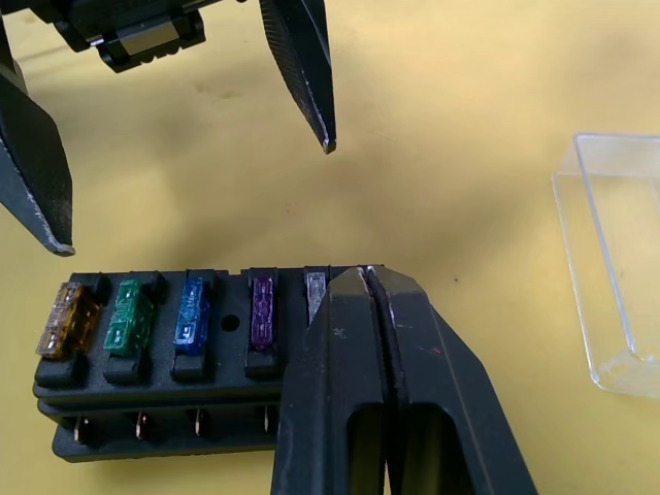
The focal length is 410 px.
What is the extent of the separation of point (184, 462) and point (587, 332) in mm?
141

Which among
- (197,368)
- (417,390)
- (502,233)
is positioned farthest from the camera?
(502,233)

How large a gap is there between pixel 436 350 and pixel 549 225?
131mm

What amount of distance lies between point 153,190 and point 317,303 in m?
0.120

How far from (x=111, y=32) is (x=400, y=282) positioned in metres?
0.118

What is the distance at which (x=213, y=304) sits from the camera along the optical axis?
0.379 feet

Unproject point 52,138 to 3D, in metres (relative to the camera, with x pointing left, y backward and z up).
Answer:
(0.083, -0.119, 0.030)

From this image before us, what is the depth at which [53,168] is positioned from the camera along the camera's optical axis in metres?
0.112

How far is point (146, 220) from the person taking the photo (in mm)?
181

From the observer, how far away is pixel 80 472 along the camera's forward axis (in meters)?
0.122

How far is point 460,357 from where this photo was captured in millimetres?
66

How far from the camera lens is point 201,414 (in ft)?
0.358

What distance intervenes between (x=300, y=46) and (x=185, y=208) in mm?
98

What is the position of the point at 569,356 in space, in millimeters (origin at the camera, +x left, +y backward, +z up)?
(-81, -135, -39)

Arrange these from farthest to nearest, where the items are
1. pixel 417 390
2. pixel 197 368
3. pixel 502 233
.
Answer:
pixel 502 233
pixel 197 368
pixel 417 390

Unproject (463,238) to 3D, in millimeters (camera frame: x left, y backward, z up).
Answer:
(-55, -167, 1)

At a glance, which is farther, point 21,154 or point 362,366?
point 21,154

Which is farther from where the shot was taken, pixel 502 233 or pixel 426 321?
pixel 502 233

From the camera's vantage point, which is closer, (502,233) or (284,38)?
(284,38)

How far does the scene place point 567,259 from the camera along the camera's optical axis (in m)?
0.159

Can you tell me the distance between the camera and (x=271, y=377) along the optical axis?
4.08 inches

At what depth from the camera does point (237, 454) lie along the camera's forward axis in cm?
12.5

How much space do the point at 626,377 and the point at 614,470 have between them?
28 millimetres
